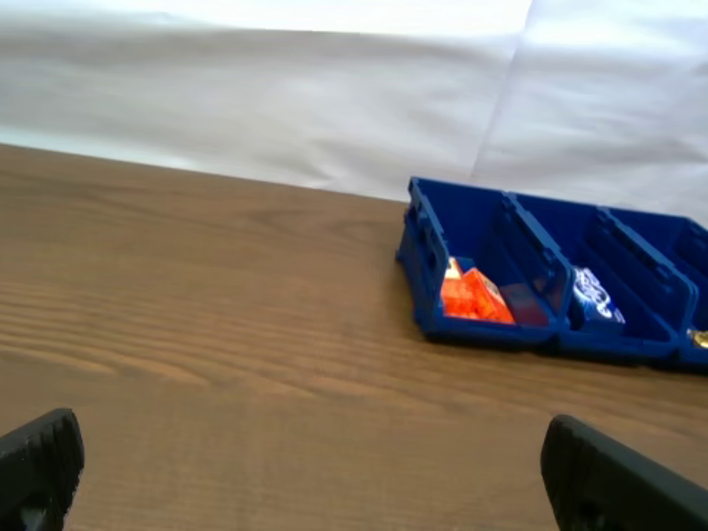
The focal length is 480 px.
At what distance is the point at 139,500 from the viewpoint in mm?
235

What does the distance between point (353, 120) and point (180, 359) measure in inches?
13.93

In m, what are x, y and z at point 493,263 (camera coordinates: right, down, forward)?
(0.131, -0.002, 0.472)

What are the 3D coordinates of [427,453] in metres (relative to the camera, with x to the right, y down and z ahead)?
(0.044, 0.117, 0.301)

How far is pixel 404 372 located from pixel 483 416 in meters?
0.06

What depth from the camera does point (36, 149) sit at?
1.817ft

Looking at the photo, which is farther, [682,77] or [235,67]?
[682,77]

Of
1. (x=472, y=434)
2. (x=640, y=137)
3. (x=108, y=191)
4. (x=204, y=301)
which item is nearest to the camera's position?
(x=472, y=434)

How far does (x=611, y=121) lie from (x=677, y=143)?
0.09 metres

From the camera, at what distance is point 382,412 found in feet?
1.06

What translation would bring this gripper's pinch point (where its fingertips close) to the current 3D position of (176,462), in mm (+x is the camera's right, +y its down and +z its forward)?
(-89, 74, 161)

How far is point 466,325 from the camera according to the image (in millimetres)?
372

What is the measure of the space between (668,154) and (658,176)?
0.03 metres

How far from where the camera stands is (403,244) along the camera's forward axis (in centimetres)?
48.2

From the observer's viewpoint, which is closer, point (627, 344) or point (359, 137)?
point (627, 344)

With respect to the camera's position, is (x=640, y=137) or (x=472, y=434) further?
(x=640, y=137)

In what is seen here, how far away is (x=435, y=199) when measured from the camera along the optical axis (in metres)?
0.48

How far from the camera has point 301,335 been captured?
0.37m

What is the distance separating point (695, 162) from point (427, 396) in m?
0.50

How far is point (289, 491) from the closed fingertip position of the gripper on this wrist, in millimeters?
187

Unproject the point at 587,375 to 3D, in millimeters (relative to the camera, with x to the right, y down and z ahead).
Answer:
(184, 88, 400)

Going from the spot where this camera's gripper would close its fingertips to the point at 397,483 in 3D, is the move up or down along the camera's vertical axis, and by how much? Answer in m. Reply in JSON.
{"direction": "down", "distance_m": 0.090}

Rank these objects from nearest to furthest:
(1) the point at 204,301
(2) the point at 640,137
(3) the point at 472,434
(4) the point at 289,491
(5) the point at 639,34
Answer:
(4) the point at 289,491
(3) the point at 472,434
(1) the point at 204,301
(5) the point at 639,34
(2) the point at 640,137

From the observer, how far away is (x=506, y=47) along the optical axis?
52.8 centimetres

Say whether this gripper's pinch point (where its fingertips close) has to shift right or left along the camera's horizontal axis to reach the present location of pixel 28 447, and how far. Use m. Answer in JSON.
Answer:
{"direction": "left", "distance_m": 0.047}

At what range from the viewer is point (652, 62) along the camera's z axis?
21.69 inches

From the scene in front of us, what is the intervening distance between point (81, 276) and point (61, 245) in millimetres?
55
